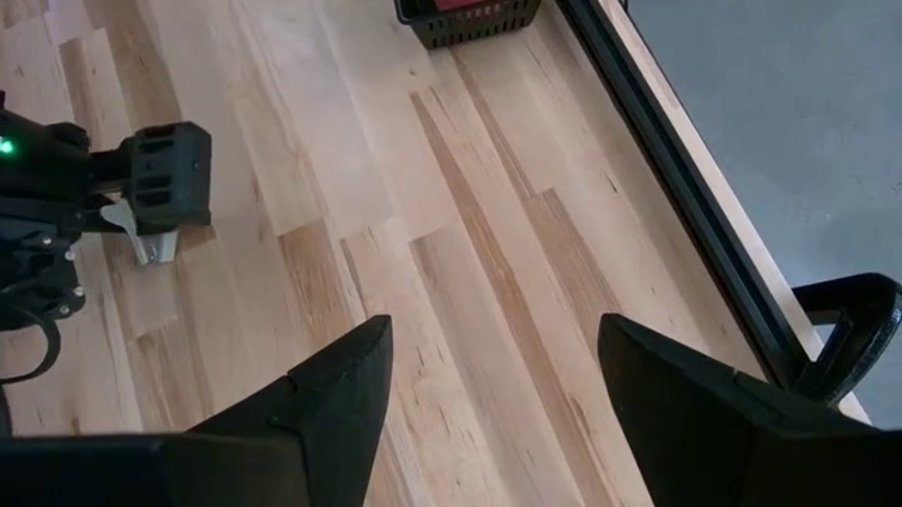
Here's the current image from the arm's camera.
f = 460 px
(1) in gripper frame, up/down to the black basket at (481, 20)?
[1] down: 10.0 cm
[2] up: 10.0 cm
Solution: 2
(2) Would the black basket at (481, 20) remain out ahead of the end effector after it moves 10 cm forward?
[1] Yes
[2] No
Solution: 1
